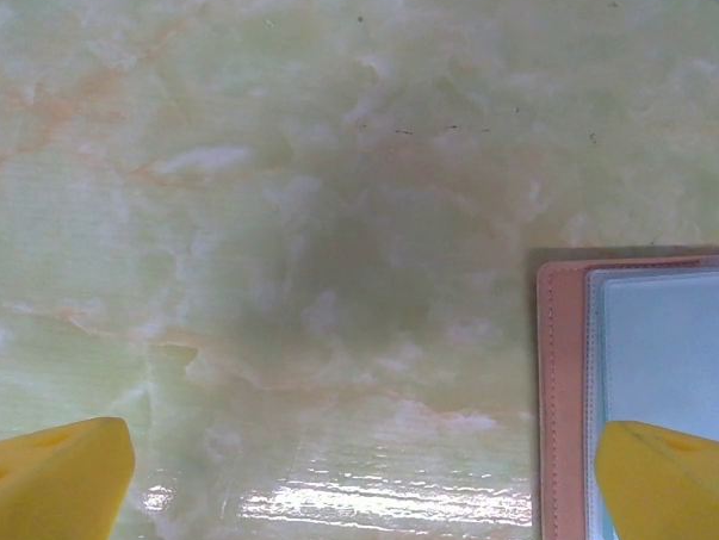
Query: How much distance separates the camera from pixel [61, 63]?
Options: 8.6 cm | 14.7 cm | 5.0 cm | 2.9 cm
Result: 14.7 cm
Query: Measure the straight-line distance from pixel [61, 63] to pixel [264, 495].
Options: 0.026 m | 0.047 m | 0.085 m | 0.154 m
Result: 0.154 m
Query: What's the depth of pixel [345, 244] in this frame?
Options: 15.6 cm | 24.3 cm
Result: 15.6 cm
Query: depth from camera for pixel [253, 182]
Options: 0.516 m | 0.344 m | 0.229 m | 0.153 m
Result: 0.153 m
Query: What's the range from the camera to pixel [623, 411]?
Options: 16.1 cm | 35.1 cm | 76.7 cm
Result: 16.1 cm
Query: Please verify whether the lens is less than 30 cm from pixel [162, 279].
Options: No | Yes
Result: Yes
